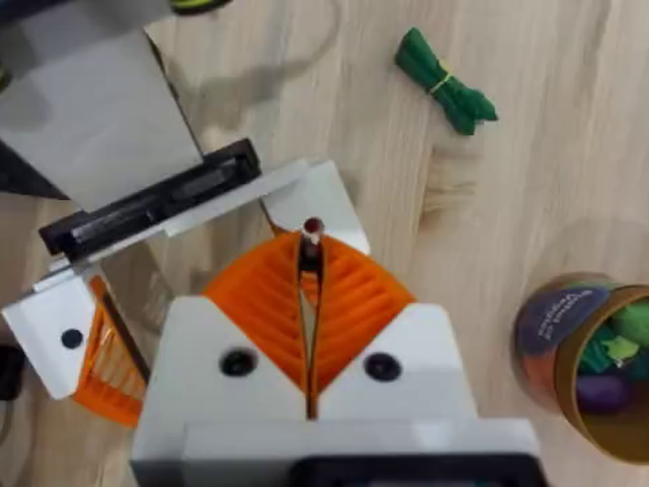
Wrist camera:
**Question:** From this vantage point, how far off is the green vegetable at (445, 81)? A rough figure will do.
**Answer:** 42 centimetres

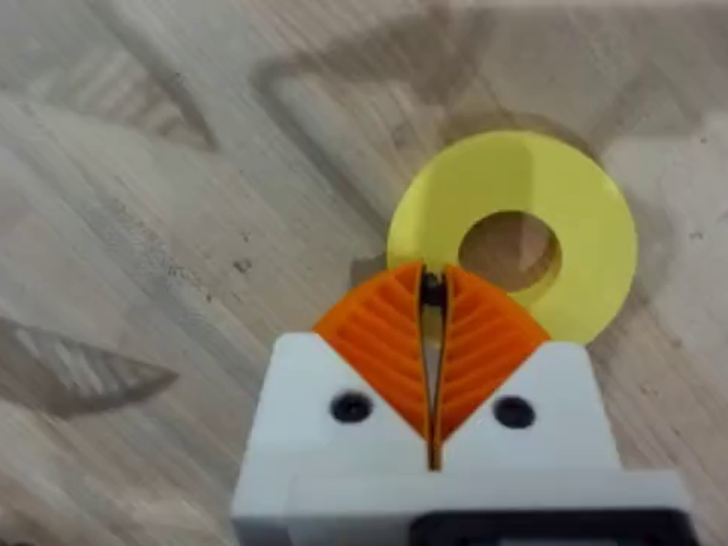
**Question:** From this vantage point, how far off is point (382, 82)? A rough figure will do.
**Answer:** 20 centimetres

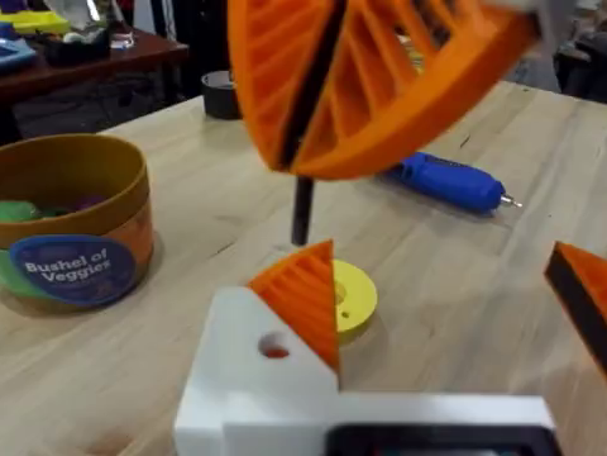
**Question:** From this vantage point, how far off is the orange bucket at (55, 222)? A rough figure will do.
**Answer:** 33 centimetres

